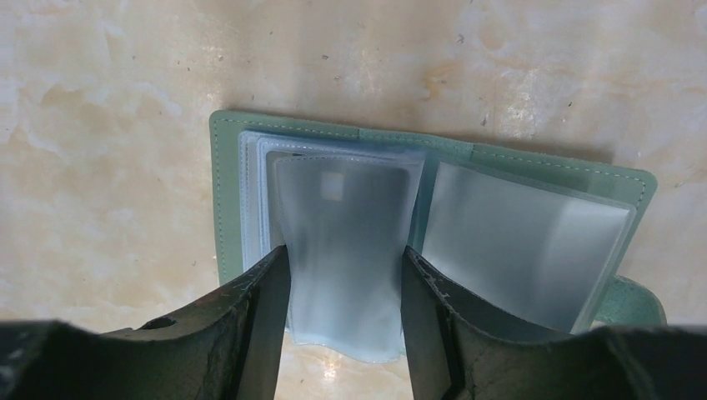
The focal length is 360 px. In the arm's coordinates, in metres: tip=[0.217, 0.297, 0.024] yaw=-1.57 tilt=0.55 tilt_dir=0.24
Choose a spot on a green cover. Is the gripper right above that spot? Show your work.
Green cover: at (627, 185)
Where the gripper would land: (344, 252)
Gap right in the picture ≈ 0.105 m
Gap up in the picture ≈ 0.032 m
Picture right, in the arm's axes = (cos(yaw), sin(yaw)) = (cos(-1.57), sin(-1.57)) = (0.001, -1.000)
Picture up, in the arm's axes = (-sin(yaw), cos(yaw)) = (1.000, 0.001)
Move = gap right × picture right + gap up × picture up = 0.105 × (0.001, -1.000) + 0.032 × (1.000, 0.001) = (0.032, -0.105) m
Target = tip + move = (0.217, 0.297) + (0.032, -0.105) = (0.249, 0.192) m
Length of the move = √(0.032² + (-0.105)²) = 0.110 m
Lined up (within 0.02 m)? 0.110 ≥ 0.02, so no
